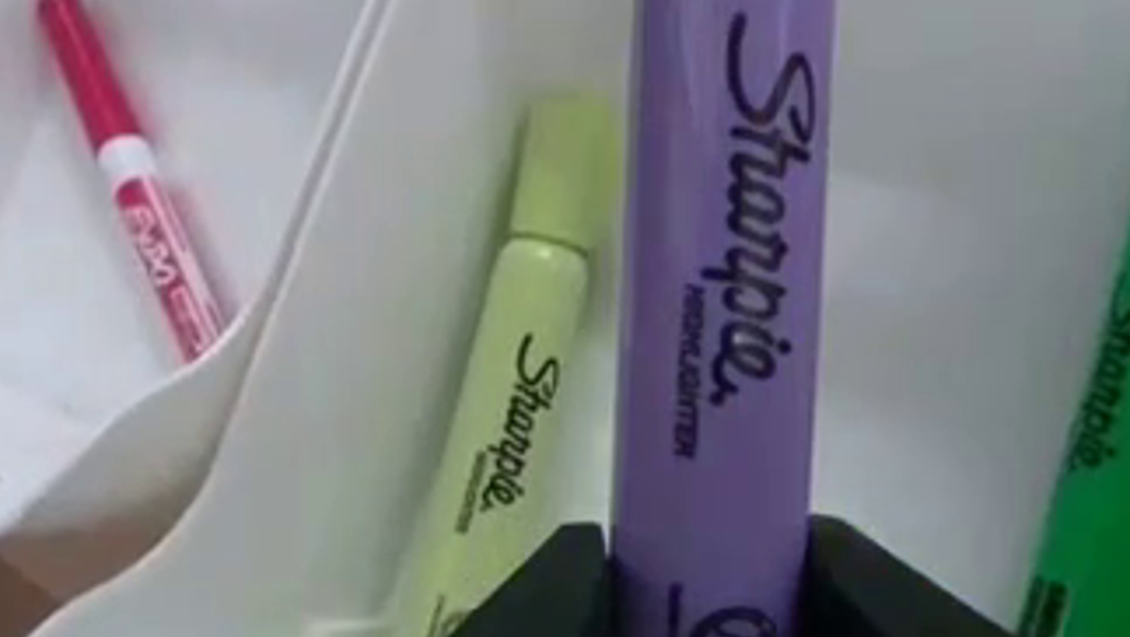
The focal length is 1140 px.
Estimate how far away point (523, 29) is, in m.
0.199
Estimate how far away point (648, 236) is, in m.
0.089
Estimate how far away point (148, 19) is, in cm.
26.0
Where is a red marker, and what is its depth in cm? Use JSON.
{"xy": [131, 176], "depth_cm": 24.1}
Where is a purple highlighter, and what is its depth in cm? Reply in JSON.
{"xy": [722, 267], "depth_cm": 8.7}
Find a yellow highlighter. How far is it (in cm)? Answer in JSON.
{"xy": [516, 407], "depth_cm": 19.3}
